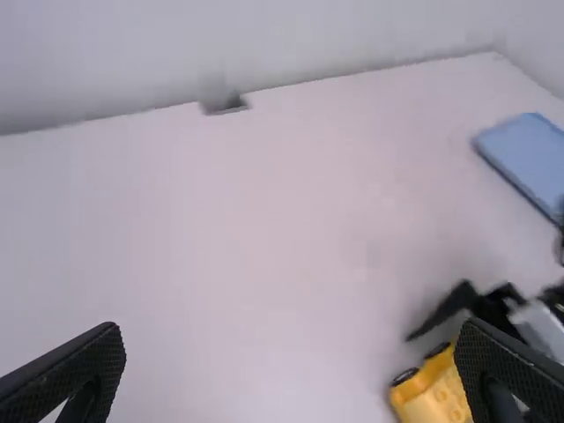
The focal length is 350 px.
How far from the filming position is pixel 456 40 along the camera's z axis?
810 millimetres

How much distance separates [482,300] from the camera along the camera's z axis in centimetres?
30.1

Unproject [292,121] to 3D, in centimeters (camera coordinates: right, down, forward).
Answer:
(0.4, -13.3, 48.7)

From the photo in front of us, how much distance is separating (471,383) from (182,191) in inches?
12.82

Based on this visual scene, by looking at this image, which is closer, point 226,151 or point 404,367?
point 404,367

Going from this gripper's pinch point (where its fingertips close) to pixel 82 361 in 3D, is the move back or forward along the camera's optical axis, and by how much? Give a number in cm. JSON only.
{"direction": "back", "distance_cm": 1.8}

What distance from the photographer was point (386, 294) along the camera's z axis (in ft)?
1.176

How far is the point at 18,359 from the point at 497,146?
27.09 inches

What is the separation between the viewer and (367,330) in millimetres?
329

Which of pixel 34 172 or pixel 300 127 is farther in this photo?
pixel 300 127

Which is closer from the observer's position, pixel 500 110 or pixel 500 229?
pixel 500 229

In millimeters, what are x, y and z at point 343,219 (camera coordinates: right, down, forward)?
(63, 6, 403)

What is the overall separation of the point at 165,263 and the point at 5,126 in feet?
0.721

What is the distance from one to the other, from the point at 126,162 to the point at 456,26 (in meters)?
0.768

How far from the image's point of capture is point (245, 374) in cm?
27.6

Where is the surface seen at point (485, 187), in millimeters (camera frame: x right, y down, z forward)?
(299, -42, 522)

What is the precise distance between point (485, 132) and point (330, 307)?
18.82 inches

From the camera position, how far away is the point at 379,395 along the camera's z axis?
0.295 metres

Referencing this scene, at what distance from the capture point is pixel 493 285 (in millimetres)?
409

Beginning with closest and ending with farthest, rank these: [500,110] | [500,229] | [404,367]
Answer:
[404,367]
[500,229]
[500,110]

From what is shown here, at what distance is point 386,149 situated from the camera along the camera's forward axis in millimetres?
508

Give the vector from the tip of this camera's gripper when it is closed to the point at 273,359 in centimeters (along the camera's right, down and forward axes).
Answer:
(-1.4, 8.8, 19.4)

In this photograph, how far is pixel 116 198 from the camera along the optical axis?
1.102 ft

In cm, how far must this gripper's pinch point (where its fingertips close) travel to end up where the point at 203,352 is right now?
20.9

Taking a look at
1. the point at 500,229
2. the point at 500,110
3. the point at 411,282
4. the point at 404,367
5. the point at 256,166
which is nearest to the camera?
the point at 404,367

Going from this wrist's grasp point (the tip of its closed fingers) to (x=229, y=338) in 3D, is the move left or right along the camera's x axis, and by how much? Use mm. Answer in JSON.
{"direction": "left", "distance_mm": 51}

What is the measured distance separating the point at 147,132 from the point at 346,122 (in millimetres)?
284
